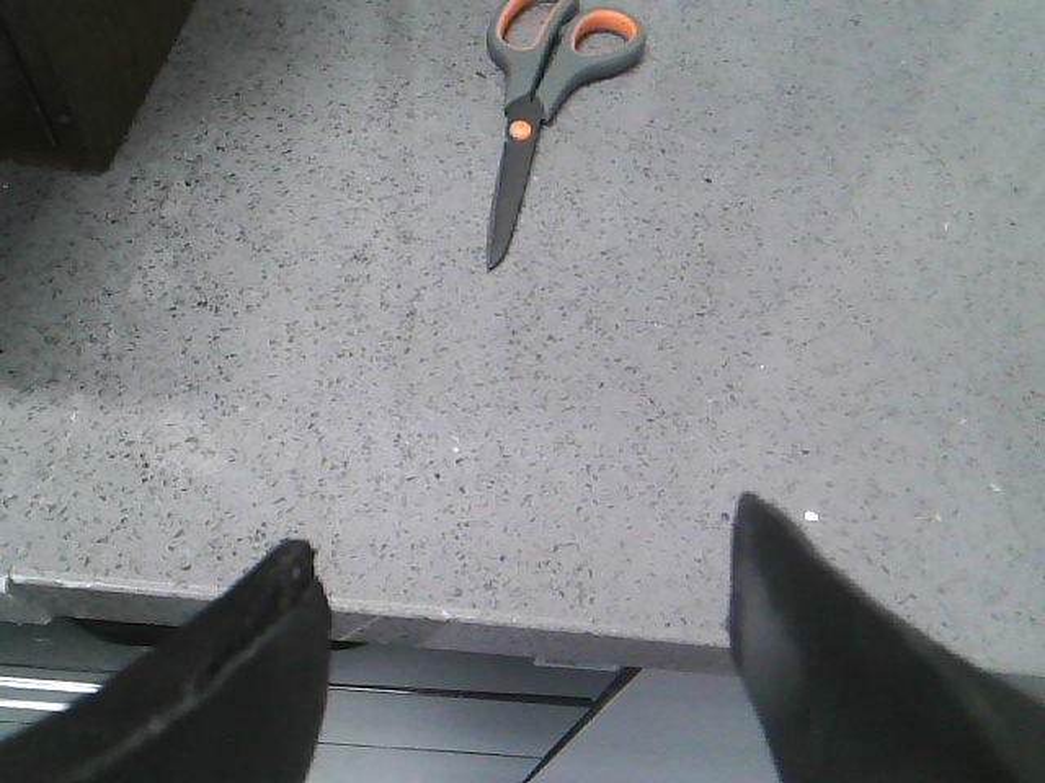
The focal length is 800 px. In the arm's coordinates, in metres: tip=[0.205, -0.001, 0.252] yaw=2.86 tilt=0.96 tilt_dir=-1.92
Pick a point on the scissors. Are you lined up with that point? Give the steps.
Scissors: at (546, 69)
Spot straight below the gripper: (494, 764)
Gap right in the picture ≈ 0.022 m
Gap up in the picture ≈ 0.315 m
Picture right, in the arm's axes = (cos(yaw), sin(yaw)) = (cos(2.86), sin(2.86)) = (-0.961, 0.278)
Picture up, in the arm's axes = (-sin(yaw), cos(yaw)) = (-0.278, -0.961)
Move = gap right * picture right + gap up * picture up = 0.022 * (-0.961, 0.278) + 0.315 * (-0.278, -0.961) = (-0.109, -0.297) m
Goal = tip + move = (0.205, -0.001) + (-0.109, -0.297) = (0.096, -0.298) m
Length of the move = sqrt((-0.109)^2 + (-0.297)^2) = 0.316 m
Lined up (within 0.02 m)? 0.316 >= 0.02, so no
